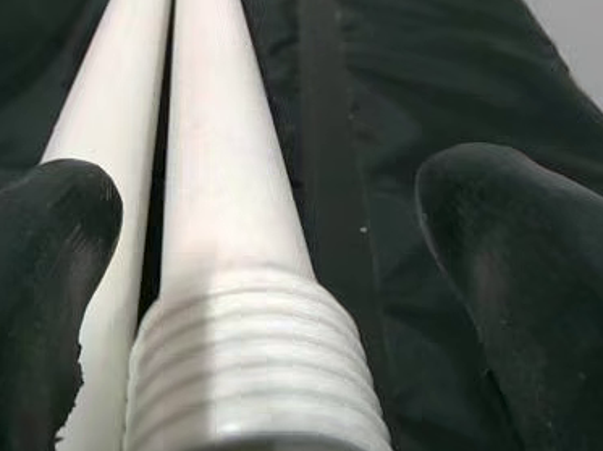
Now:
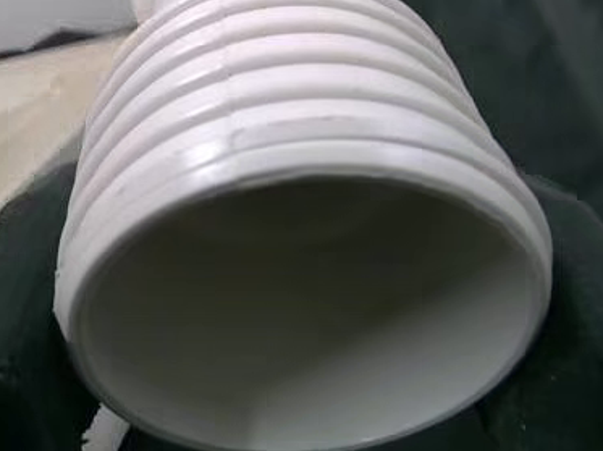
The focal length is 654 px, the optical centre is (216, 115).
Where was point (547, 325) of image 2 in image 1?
on the gripper
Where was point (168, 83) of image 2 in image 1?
moved
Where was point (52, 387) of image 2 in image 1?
on the gripper
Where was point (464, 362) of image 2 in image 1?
moved
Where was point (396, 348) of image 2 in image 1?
moved
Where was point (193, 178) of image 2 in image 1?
moved
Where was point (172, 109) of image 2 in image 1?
moved
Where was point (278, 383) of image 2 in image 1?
moved
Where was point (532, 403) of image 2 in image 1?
on the gripper
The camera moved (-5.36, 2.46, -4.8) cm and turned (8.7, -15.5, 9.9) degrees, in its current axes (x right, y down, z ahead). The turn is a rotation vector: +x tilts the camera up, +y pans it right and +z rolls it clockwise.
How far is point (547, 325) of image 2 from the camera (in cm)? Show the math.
Match in image 1: it moves with the camera, so can't triangulate
Depth ≈ 6.3 cm
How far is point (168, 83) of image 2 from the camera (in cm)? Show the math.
Match in image 1: it moved, so can't triangulate
Depth ≈ 6.2 cm
